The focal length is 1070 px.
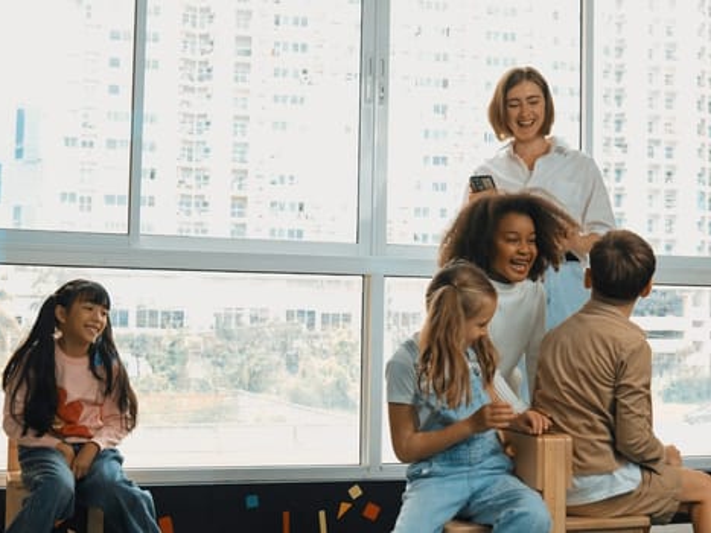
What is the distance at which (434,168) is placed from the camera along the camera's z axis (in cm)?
372

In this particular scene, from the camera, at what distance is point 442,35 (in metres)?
3.74

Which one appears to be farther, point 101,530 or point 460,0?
point 460,0

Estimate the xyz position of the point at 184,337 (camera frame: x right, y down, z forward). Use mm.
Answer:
(-553, 230, 3489)

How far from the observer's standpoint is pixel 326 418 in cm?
360

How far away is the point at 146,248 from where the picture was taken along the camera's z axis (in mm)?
3453

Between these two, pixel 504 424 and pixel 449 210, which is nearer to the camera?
pixel 504 424

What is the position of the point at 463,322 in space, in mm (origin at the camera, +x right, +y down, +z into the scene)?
(247, 127, 2444)

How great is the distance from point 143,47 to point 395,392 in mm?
1623

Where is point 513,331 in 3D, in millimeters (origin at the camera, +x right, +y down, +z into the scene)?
(424, 173, 2856)

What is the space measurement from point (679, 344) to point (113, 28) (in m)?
2.30

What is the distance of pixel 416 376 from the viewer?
2.45m

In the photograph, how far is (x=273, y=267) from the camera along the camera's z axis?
11.6 feet

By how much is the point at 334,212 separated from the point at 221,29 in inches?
28.0

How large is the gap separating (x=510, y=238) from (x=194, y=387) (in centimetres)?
128

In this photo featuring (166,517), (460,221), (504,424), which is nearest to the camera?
(504,424)

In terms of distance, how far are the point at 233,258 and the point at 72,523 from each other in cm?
97

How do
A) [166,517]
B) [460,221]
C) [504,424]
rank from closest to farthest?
[504,424], [460,221], [166,517]

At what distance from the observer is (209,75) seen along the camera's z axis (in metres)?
3.54

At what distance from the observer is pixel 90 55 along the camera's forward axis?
3.47m

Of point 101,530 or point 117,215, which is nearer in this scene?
point 101,530

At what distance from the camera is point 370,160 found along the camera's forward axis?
365 cm

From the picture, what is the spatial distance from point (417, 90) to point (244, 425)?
1288 millimetres
